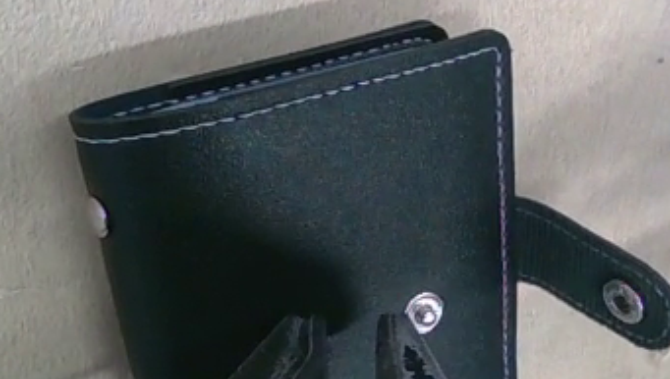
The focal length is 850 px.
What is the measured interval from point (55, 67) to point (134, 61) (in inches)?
0.48

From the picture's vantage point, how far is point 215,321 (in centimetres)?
14.3

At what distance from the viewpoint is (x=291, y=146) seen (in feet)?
0.451

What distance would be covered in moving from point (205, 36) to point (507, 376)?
0.094m

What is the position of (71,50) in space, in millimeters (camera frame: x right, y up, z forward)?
(-40, 21, 133)

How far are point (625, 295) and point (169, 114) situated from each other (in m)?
0.093

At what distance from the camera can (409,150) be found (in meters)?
0.147

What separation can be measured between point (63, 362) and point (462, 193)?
0.250 feet

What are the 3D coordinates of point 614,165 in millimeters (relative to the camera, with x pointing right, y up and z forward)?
(71, 6, 210)

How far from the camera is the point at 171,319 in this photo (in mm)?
141

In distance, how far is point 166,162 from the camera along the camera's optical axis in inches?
5.15

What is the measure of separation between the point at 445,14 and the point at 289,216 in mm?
56

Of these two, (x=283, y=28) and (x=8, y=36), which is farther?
(x=283, y=28)

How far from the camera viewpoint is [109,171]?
0.430 ft

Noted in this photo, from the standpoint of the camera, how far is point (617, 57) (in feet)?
0.653

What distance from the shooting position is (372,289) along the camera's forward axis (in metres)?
0.153

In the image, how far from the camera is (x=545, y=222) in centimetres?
16.5

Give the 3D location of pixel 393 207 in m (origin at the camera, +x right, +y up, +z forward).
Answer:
(0.011, -0.003, 0.149)

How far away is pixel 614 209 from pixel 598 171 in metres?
0.014

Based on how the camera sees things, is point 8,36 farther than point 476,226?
No
